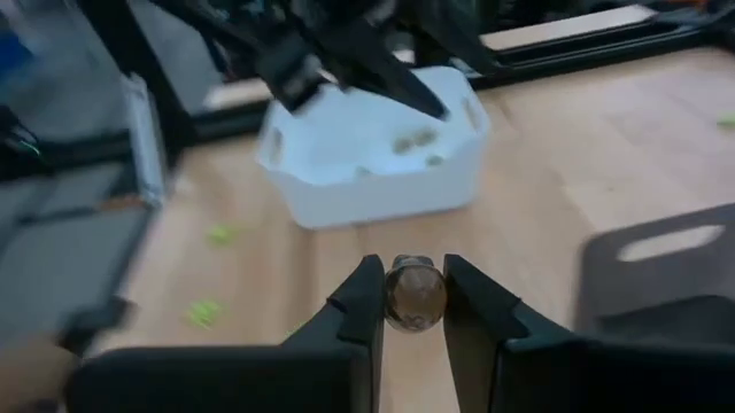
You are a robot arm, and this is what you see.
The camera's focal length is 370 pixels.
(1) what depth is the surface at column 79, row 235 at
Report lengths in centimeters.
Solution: The depth is 165.4 centimeters.
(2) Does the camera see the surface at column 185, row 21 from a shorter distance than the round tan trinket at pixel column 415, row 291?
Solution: no
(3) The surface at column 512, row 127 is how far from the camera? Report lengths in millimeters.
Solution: Roughly 429 millimeters from the viewpoint.
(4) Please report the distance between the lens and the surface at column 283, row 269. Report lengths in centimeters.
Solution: Depth: 33.2 centimeters.
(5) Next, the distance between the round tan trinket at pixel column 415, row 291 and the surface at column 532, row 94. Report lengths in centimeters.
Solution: Somewhere around 45.7 centimeters.
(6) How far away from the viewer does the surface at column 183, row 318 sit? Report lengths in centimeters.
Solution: Depth: 31.0 centimeters.
